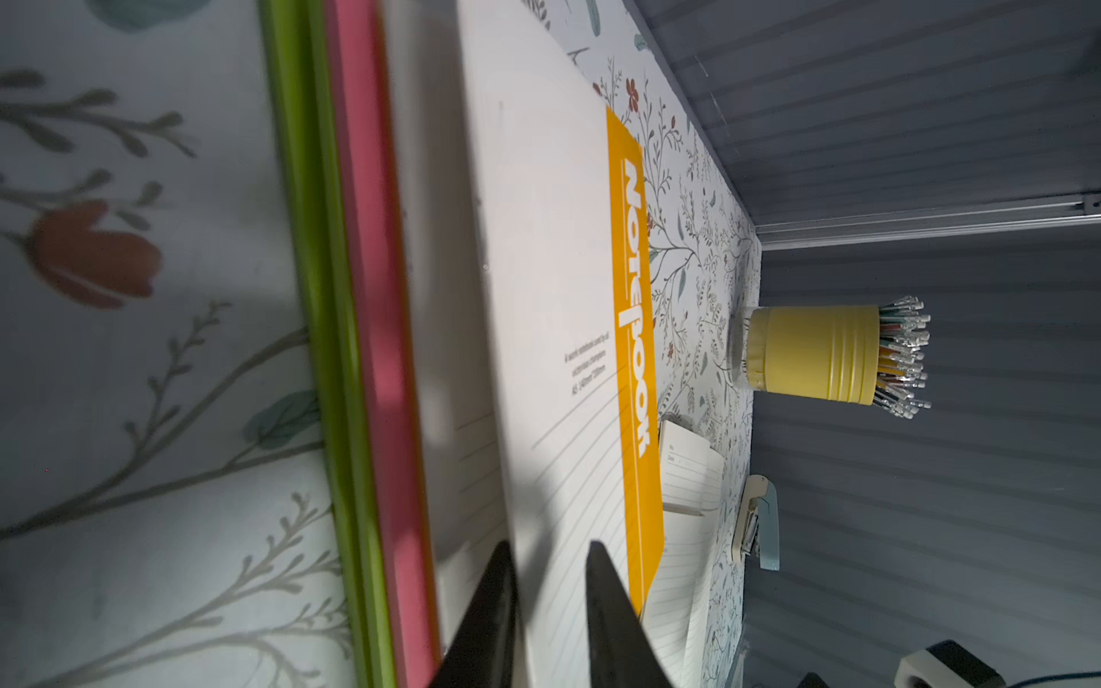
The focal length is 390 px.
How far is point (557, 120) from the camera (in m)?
0.107
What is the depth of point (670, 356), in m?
0.328
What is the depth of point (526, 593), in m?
0.085
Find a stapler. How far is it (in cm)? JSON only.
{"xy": [758, 512], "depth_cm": 65.3}
